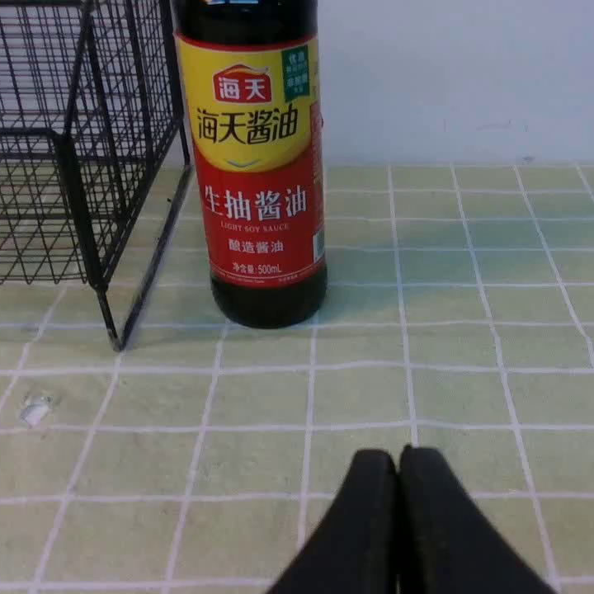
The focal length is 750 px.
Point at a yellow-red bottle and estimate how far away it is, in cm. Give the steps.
Pixel: (261, 164)
Edges: (196, 165), (321, 160)
Size in pixels = √((321 − 196)² + (165 − 160)²) = 125 px
True size ≈ 5.8 cm
Distance from the camera = focal length × true size ÷ size in pixels = 750 × 5.8 ÷ 125 = 34.8 cm
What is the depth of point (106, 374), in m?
0.37
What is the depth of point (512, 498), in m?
0.31
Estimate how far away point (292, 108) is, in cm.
32.3
